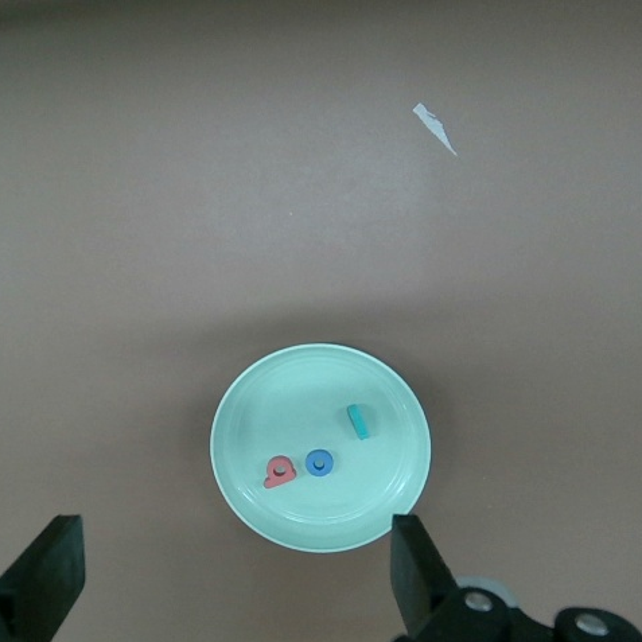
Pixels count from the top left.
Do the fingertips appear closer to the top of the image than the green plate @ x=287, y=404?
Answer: no
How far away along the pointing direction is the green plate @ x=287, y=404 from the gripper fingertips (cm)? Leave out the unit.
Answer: 32.1
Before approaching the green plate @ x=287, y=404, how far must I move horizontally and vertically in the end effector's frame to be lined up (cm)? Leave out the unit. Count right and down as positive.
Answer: (+2.4, +3.6)
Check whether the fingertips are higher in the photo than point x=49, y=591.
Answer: yes
